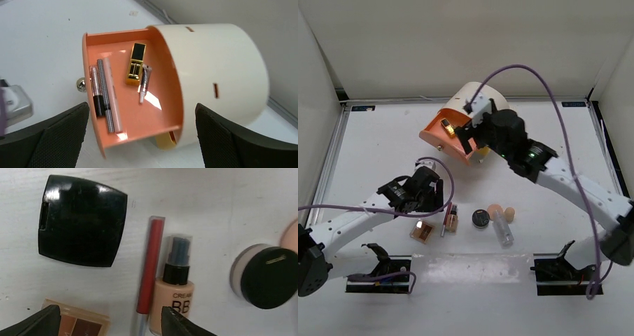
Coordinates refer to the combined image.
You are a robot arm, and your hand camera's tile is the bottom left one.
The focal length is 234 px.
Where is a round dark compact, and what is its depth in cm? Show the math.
Location: (269, 275)
Edges: (235, 259), (297, 290)
Span in pixels = √((297 - 235)² + (290 - 259)²) = 69 px
Physical span ≈ 6.7 cm
Distance from the camera = focal length · physical span / span in pixels = 234 · 6.7 / 69 = 22.7 cm
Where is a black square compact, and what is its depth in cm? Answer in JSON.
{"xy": [81, 220], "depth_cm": 18.4}
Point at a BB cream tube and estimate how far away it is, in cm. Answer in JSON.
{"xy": [173, 297], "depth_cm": 20.5}
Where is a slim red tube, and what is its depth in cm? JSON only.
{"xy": [147, 279], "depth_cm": 22.0}
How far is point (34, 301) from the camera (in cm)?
22.1
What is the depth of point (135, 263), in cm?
22.3
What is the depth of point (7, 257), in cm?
20.3
